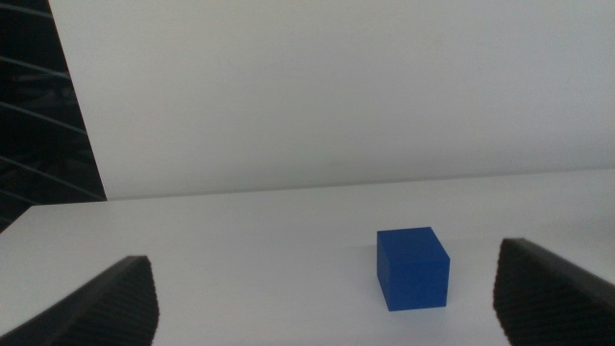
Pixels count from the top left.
- left/right distance from the fingertips to the blue cube at <413, 267>
Options: left by 8.2 centimetres | right by 8.2 centimetres
- right by 8.2 centimetres
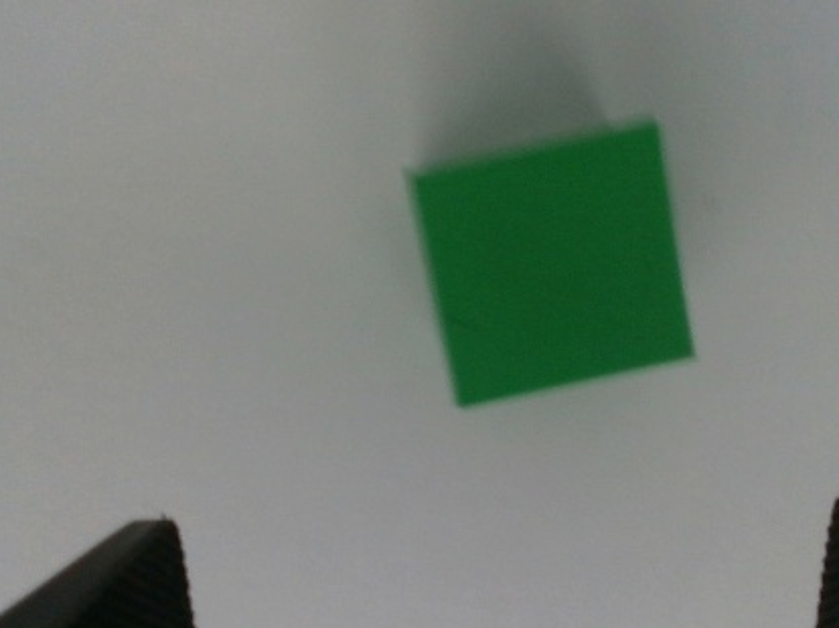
- left/right distance from the fingertips to the green cube at <554, 260>
- Right by 0.9 centimetres.
